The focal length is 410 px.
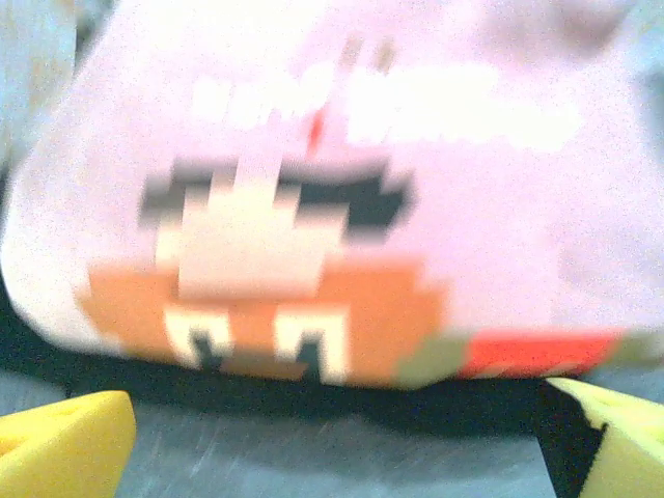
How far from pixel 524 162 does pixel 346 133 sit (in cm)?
6.1

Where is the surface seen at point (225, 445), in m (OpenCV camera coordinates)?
(-0.049, 0.095, 0.198)

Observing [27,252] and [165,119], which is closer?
[27,252]

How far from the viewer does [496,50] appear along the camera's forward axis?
16.4 cm

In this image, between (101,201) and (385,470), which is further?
(385,470)

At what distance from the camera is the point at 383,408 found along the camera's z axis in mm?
143

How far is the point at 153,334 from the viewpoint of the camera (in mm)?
125

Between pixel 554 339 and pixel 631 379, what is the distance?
0.416 ft

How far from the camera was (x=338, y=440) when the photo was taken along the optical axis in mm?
195

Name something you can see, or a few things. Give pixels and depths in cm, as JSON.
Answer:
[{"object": "pink t-shirt", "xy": [342, 187], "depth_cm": 12.7}]

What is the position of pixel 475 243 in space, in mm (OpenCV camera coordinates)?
(43, -2, 119)

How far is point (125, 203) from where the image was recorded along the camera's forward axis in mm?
125

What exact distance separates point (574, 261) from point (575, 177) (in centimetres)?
3.3

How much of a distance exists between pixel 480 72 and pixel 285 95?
3.05 inches

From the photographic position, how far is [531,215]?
0.409ft

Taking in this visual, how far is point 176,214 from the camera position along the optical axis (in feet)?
0.403

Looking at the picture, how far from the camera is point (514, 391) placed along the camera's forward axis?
141 millimetres

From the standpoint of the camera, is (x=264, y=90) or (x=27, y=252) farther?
(x=264, y=90)
